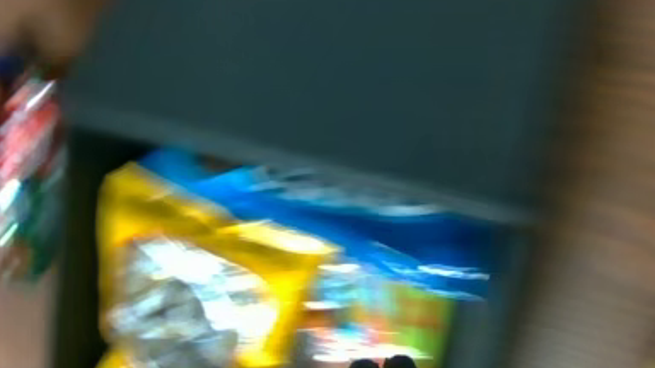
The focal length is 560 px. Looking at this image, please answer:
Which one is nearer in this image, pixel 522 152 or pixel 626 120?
pixel 522 152

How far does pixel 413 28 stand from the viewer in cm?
20.0

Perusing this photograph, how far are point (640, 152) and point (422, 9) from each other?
0.11 m

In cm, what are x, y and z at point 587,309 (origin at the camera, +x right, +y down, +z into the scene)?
(11.5, 5.5, 23.4)

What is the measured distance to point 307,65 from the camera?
21.1 cm

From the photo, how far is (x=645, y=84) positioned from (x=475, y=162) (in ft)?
0.32

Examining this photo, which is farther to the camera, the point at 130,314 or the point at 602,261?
the point at 130,314

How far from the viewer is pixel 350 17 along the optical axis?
0.695ft

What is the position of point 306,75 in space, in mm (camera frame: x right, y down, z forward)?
(-7, -40, 210)

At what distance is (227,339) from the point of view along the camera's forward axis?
258 mm

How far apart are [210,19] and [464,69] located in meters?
0.11

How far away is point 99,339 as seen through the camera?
0.29 metres

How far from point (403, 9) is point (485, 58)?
39mm

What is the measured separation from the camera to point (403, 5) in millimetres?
205

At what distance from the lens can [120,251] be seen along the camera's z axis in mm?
267

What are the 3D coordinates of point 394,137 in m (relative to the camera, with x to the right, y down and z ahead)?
(0.023, -0.016, 0.188)

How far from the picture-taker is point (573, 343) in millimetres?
238

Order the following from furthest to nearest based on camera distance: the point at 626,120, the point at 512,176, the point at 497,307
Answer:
the point at 497,307 > the point at 626,120 > the point at 512,176

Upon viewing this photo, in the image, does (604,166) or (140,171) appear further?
(140,171)

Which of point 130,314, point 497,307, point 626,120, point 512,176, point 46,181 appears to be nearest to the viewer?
point 512,176

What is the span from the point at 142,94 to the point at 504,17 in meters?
0.15

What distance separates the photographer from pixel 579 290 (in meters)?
0.23

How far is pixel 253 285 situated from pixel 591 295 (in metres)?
0.15
